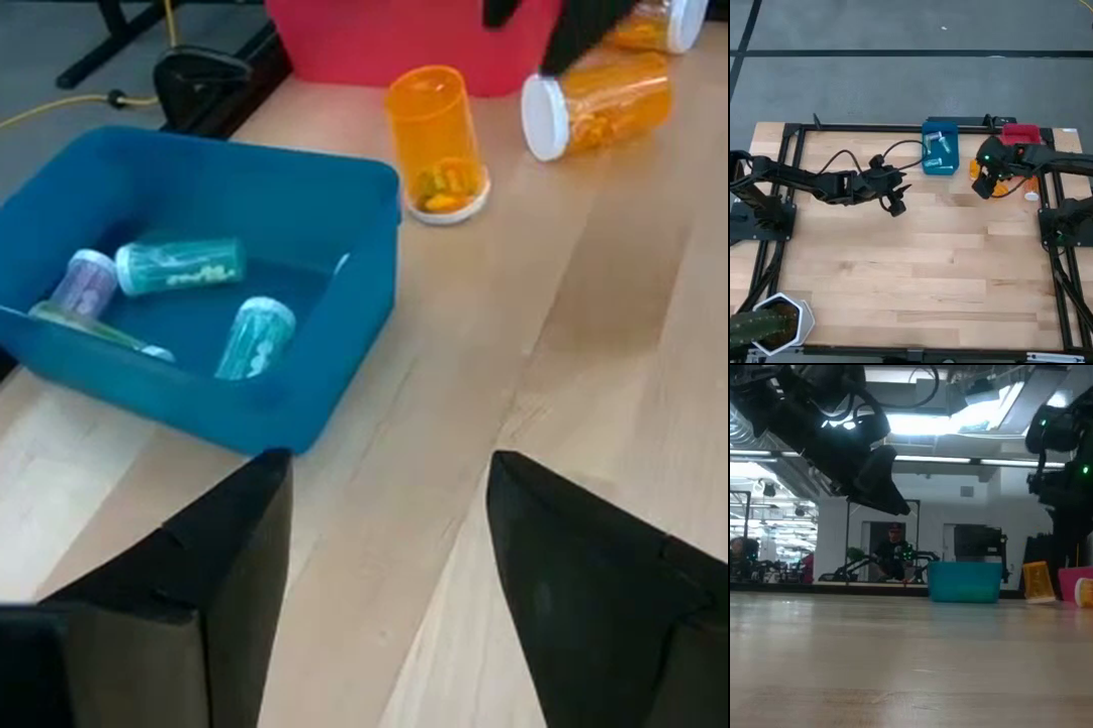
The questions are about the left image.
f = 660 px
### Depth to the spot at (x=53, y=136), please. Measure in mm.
2371

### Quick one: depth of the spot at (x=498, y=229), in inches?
13.7

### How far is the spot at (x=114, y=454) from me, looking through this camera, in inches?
11.4

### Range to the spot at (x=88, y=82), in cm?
264.8

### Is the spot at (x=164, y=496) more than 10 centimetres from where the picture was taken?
Yes.

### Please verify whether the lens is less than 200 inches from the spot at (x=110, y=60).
Yes.

